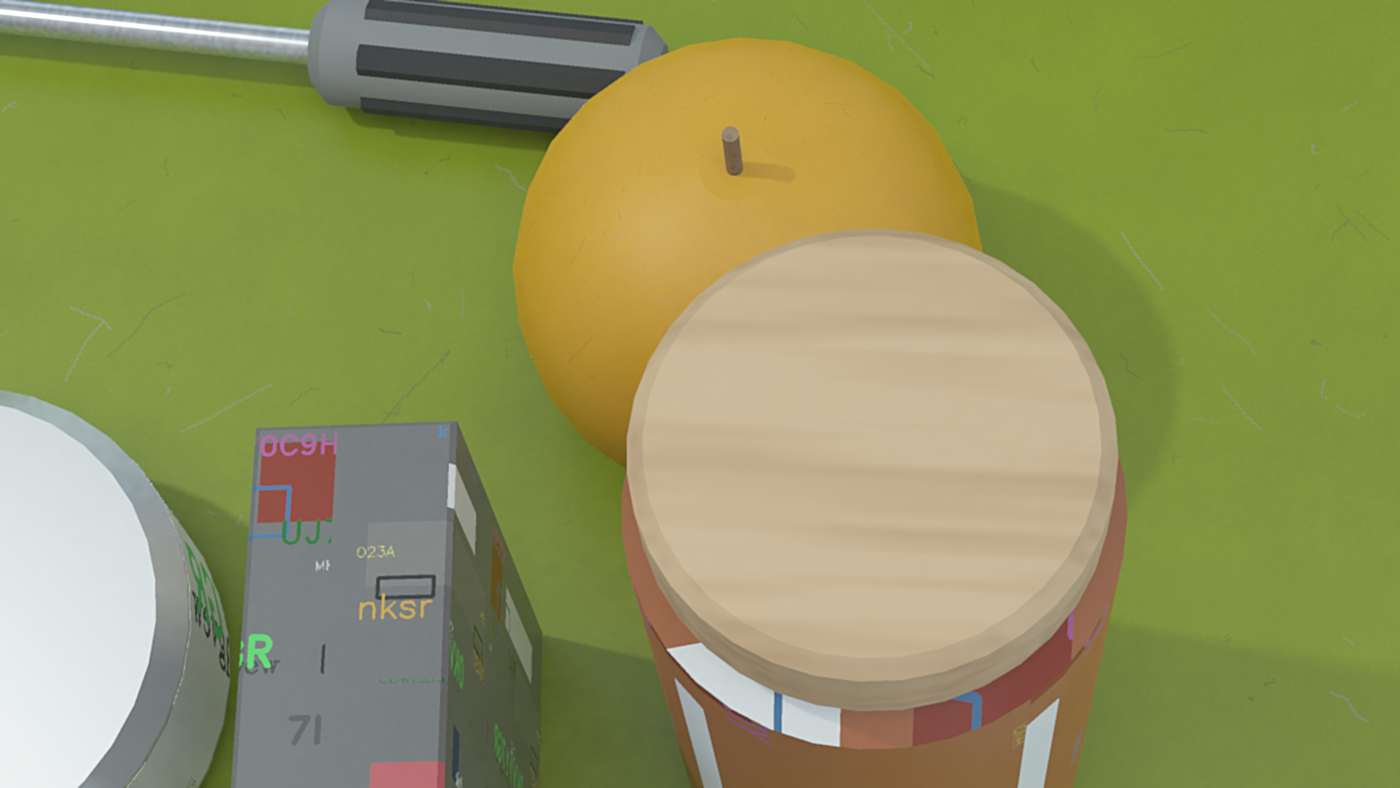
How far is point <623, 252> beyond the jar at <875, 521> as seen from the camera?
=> 3.7 inches
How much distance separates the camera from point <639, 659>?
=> 16.6 inches
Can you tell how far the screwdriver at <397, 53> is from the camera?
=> 17.7 inches
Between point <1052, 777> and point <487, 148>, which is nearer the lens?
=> point <1052, 777>
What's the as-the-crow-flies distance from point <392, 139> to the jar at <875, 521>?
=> 7.9 inches
